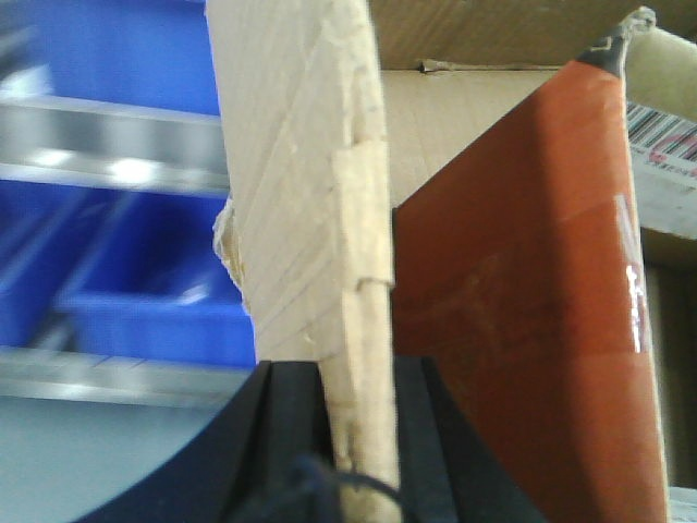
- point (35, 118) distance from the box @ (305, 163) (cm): 63.9
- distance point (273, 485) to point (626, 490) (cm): 9.7
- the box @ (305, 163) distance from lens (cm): 10.7
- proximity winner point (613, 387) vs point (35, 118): point (613, 387)
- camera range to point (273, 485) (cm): 7.5
